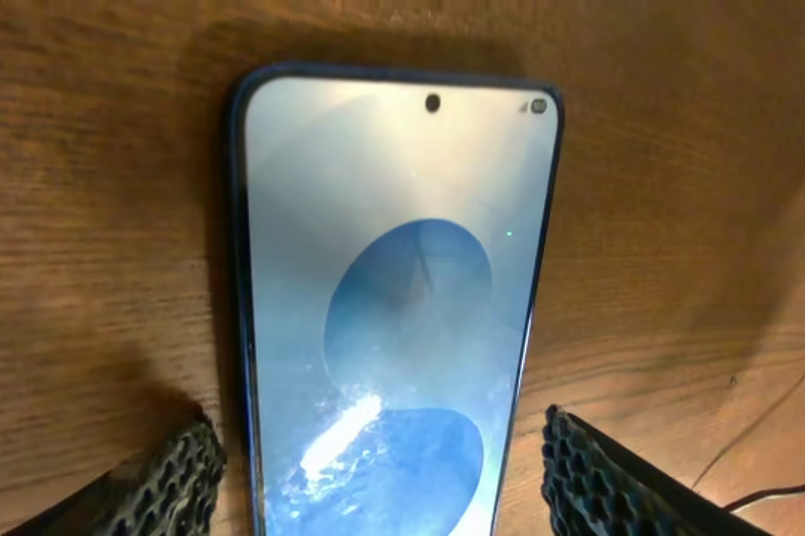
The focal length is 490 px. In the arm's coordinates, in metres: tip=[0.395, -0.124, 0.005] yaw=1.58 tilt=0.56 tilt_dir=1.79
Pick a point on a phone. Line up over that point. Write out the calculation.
Phone: at (383, 484)
Spot straight below the gripper: (351, 409)
Offset right in the picture: about 0.009 m
Offset up in the picture: about -0.025 m
Picture right, in the arm's axes = (cos(yaw), sin(yaw)) = (cos(1.58), sin(1.58)) = (-0.009, 1.000)
Picture up, in the arm's axes = (-sin(yaw), cos(yaw)) = (-1.000, -0.009)
Move = offset right * picture right + offset up * picture up = 0.009 * (-0.009, 1.000) + (-0.025) * (-1.000, -0.009) = (0.025, 0.009) m
New position = tip + move = (0.395, -0.124) + (0.025, 0.009) = (0.420, -0.115) m
Distance to move = sqrt(0.025^2 + 0.009^2) = 0.027 m
Lined up before the move (within 0.02 m)? 0.027 >= 0.02, so no
